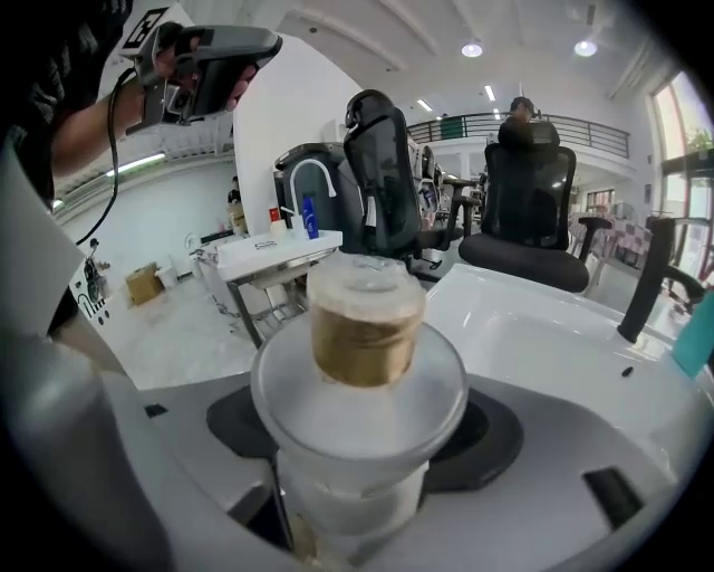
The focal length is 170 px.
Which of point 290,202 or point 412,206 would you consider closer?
point 412,206

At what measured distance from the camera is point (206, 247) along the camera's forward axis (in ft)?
3.491

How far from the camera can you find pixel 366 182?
0.891 m

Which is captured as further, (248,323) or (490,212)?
(490,212)

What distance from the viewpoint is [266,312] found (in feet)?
5.124

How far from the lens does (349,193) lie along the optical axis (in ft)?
3.663

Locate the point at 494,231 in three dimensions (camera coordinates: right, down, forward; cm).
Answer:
(78.9, -30.2, 79.7)

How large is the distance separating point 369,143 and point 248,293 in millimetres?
1534

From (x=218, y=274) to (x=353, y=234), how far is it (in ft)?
3.920

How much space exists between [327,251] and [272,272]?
248 millimetres

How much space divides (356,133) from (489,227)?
895mm

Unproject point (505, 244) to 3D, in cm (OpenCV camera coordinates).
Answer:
(65.5, -17.7, 59.8)

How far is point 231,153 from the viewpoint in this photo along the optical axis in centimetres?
286.9

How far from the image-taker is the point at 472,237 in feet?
2.200

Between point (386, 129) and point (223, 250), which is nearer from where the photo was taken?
point (386, 129)

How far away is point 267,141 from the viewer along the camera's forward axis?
999mm

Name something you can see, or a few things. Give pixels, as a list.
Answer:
- bottle (363, 334)

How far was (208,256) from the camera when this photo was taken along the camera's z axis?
1.093 m
